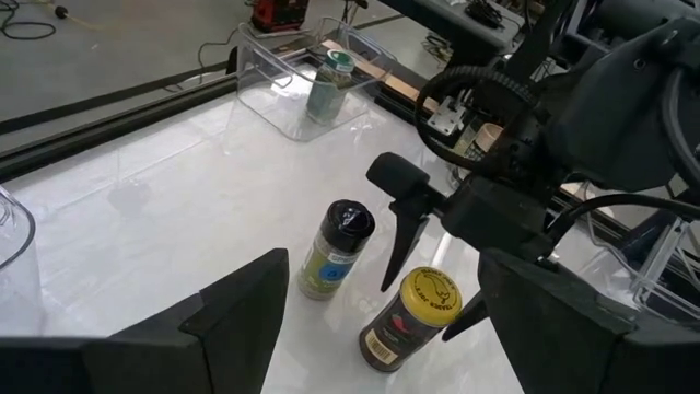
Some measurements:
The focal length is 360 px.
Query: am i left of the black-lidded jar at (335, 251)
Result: No.
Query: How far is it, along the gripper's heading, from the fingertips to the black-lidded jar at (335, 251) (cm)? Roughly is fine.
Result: 18
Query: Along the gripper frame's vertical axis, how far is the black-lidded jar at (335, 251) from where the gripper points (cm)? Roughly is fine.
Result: 9 down
